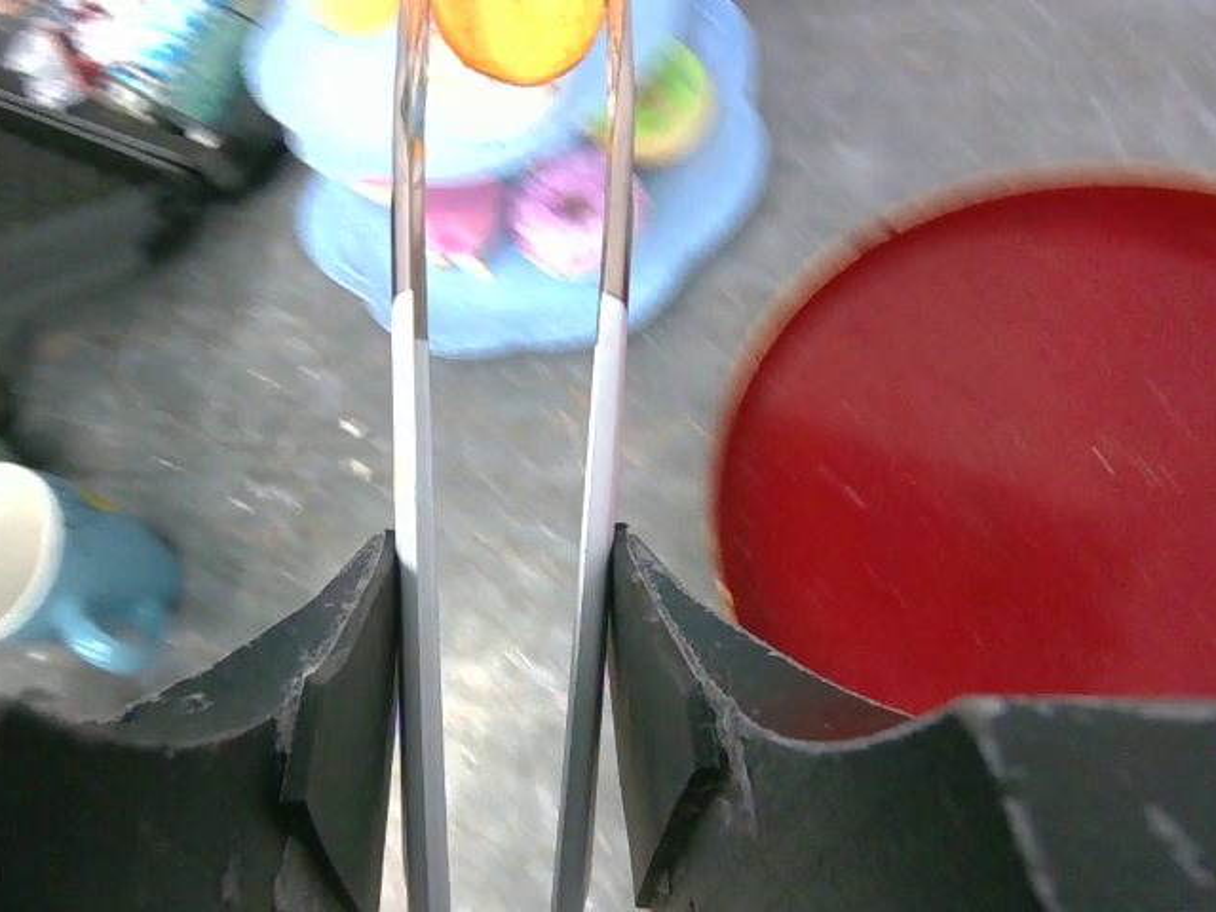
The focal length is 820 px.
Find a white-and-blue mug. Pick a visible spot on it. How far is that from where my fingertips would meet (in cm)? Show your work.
Where the fingertips would meet: at (507, 551), depth ~ 15.0 cm
White-and-blue mug: at (42, 569), depth ~ 35.9 cm
Forward = object depth - fingertip depth = 35.9 - 15.0 = 20.9 cm
Right of the fingertips ~ -20.7 cm
Down from the fingertips ~ 3.2 cm
Total distance = sqrt(forward**2 + right**2 + down**2) = sqrt(20.9**2 + (-20.7)**2 + 3.2**2) = 29.6 cm
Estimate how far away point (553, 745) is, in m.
0.378
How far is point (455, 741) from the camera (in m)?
0.390
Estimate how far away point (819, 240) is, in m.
0.409
